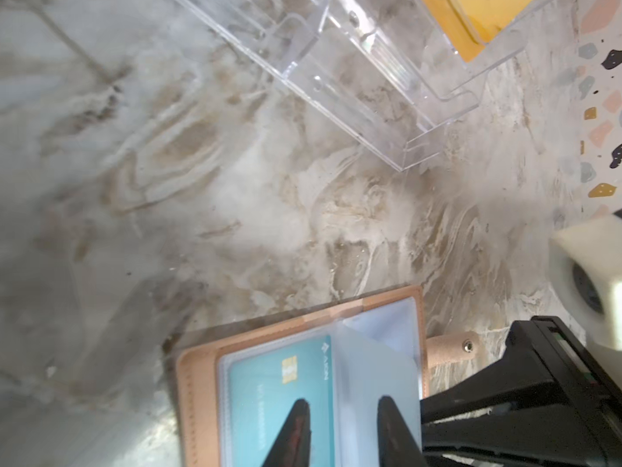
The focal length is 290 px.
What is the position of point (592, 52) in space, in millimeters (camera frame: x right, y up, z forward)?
(540, 324, 525)

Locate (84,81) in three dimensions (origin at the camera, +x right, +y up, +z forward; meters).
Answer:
(-0.077, 0.048, 0.114)

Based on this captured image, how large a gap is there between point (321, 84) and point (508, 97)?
0.880ft

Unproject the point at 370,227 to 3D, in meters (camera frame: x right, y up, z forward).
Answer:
(0.039, 0.003, 0.187)

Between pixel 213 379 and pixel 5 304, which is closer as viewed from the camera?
pixel 5 304

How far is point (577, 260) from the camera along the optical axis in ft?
0.282

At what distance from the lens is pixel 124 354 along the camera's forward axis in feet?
0.376

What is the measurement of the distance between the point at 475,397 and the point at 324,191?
0.122 metres

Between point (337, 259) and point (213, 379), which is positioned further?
point (337, 259)

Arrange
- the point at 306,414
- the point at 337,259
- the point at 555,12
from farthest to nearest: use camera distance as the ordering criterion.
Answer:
the point at 555,12 → the point at 337,259 → the point at 306,414

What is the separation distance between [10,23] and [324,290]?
0.481ft

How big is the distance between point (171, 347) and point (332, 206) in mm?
101

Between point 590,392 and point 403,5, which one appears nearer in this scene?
point 590,392

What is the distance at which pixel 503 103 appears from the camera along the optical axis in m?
0.307

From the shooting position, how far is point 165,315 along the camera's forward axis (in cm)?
12.3

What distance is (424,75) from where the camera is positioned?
0.742ft

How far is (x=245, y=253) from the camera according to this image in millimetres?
142

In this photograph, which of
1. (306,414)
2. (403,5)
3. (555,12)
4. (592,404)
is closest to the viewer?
(306,414)

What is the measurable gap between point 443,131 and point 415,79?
0.047 meters

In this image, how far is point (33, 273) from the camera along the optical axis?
104 millimetres

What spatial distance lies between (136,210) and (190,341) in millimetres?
53

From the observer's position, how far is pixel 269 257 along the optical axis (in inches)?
5.83

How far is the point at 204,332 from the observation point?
130 millimetres
